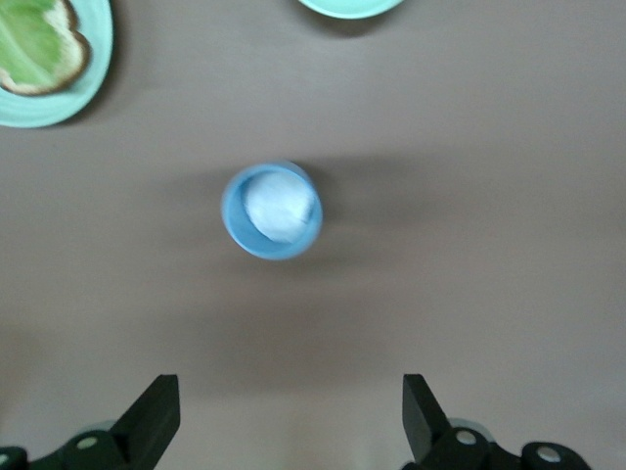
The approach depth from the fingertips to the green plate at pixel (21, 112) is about 22 centimetres.
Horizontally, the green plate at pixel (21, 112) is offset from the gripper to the left.
